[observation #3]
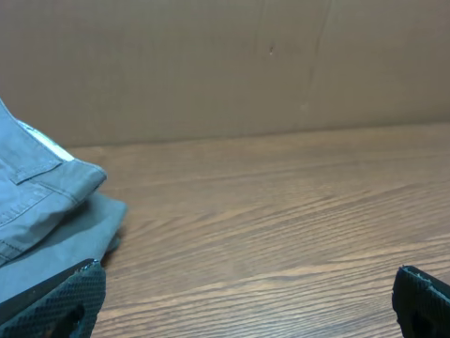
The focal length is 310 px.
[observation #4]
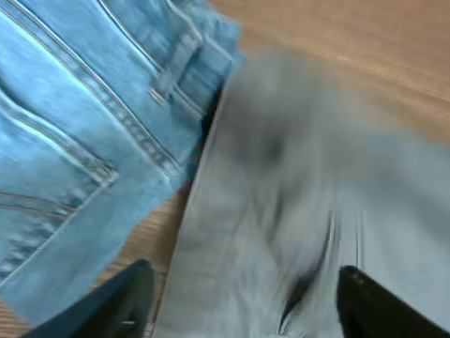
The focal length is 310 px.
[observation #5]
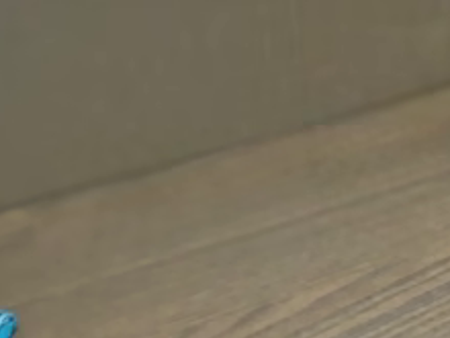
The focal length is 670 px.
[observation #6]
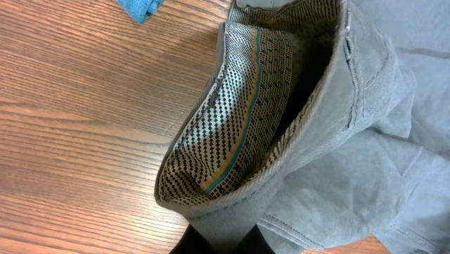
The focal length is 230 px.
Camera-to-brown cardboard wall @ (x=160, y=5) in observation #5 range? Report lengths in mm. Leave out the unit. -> 571
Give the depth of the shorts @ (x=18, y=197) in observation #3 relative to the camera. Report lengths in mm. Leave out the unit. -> 271
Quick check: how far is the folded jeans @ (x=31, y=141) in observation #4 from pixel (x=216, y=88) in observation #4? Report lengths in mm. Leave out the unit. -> 127
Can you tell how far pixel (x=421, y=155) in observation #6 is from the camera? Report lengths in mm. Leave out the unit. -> 305
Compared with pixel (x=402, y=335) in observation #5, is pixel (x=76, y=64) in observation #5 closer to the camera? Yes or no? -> no
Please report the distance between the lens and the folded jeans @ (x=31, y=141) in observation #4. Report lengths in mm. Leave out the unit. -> 189
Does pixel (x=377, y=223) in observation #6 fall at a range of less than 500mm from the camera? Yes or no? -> yes
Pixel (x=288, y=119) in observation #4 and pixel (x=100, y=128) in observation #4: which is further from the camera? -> pixel (x=288, y=119) in observation #4
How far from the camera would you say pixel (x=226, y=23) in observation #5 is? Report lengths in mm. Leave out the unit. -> 589
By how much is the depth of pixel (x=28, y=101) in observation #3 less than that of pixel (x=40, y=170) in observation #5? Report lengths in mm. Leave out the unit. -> 83
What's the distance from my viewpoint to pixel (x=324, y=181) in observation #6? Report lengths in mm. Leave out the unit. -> 308
